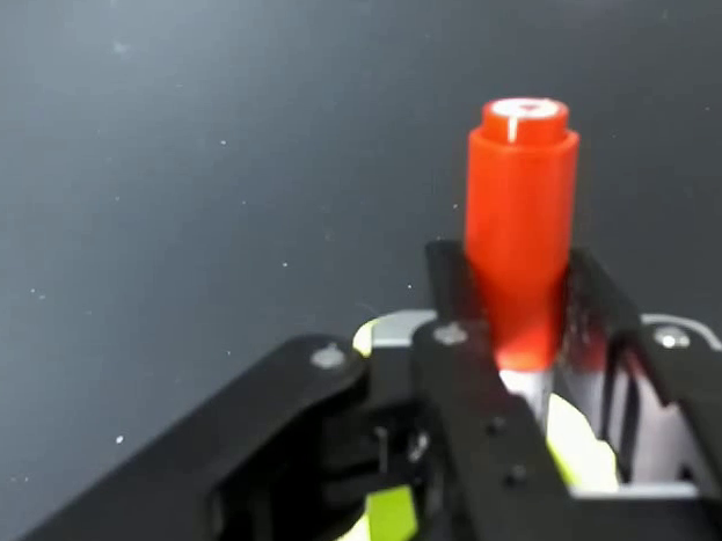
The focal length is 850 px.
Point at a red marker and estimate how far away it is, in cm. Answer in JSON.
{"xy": [522, 144], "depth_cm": 15.2}
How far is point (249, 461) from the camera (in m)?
0.10
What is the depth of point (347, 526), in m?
0.12
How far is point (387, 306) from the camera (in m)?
0.38
